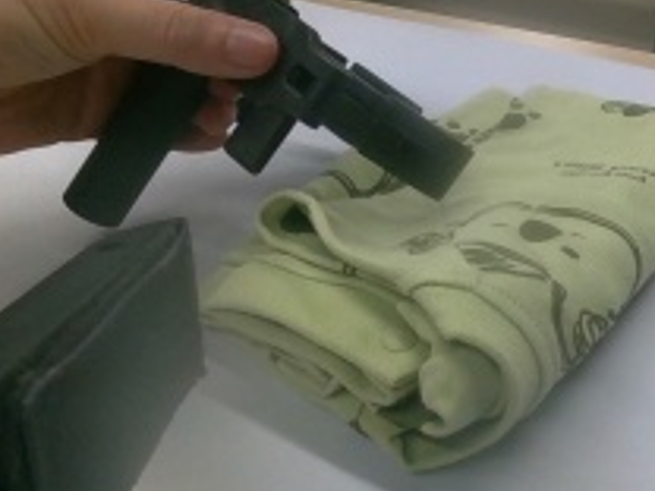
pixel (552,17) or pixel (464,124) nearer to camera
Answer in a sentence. Pixel (552,17) and pixel (464,124) differ in depth, and the closer of them is pixel (464,124).
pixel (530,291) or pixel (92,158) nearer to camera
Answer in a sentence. Pixel (530,291) and pixel (92,158) differ in depth, and the closer of them is pixel (530,291).
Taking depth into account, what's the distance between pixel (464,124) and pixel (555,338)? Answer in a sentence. From pixel (464,124) to pixel (555,338) it is 18.4 cm.
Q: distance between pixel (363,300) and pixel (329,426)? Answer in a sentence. The actual distance between pixel (363,300) and pixel (329,426) is close to 3.8 cm.
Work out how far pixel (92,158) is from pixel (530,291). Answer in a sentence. Pixel (92,158) and pixel (530,291) are 17.3 cm apart.
